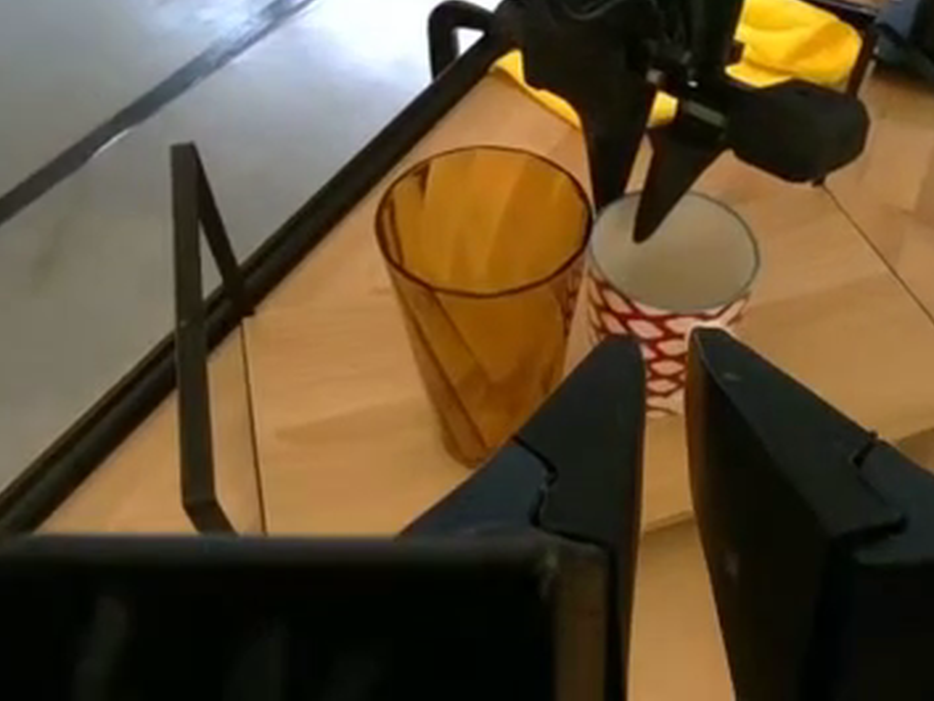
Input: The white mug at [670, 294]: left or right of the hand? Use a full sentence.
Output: Measured against the claw, the white mug at [670, 294] lies right.
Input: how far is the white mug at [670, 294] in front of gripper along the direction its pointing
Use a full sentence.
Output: The forward distance from the fingertips along the approach axis to the white mug at [670, 294] is 27.0 centimeters.
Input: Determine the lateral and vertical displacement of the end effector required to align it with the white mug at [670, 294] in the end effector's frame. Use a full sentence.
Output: It's 3.6 centimeters right and 10.8 centimeters down in the gripper's frame.
